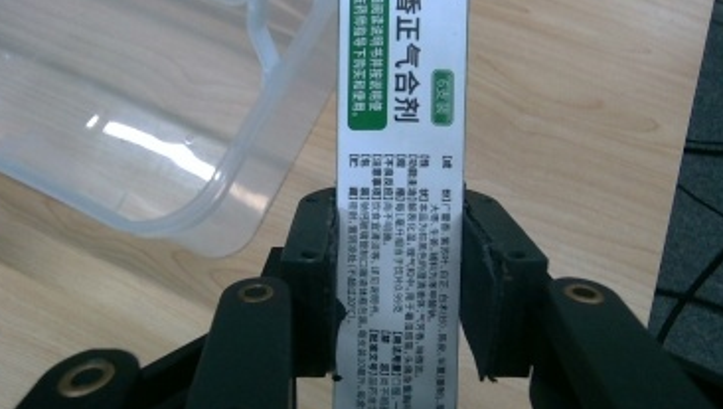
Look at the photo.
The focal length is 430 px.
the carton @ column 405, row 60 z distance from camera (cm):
9.4
